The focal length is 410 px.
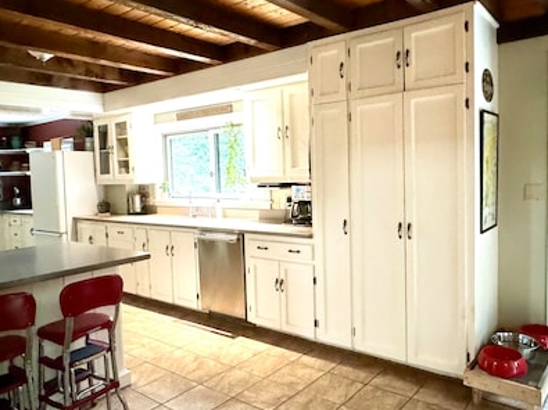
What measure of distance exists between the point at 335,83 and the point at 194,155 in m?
2.59

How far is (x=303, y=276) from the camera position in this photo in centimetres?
332

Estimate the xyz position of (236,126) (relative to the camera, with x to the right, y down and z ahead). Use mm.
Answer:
(-395, -871, 4504)

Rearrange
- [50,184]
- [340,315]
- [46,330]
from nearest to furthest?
[46,330] < [340,315] < [50,184]

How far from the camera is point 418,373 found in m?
2.81

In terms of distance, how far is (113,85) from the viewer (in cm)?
498

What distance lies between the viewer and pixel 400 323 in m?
2.80

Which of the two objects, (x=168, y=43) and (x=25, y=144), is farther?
(x=25, y=144)

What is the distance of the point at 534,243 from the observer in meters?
2.74

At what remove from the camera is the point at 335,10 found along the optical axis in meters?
2.66

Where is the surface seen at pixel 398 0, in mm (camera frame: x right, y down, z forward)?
(838, -1371, 2580)

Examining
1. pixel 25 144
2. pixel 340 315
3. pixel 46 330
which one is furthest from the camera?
pixel 25 144

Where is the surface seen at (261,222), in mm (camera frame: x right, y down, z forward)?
(-108, 163, 4174)

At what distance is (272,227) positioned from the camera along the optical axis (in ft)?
12.0

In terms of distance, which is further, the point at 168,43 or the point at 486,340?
the point at 168,43

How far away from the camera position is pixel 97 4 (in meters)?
2.78

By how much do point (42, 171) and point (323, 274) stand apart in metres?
4.10

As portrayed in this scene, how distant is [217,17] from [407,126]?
4.94 feet

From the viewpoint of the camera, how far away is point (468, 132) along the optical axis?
7.73 feet

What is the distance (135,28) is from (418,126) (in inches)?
86.5

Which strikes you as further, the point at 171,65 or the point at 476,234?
the point at 171,65

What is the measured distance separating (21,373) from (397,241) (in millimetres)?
2205

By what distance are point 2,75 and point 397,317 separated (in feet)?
14.1
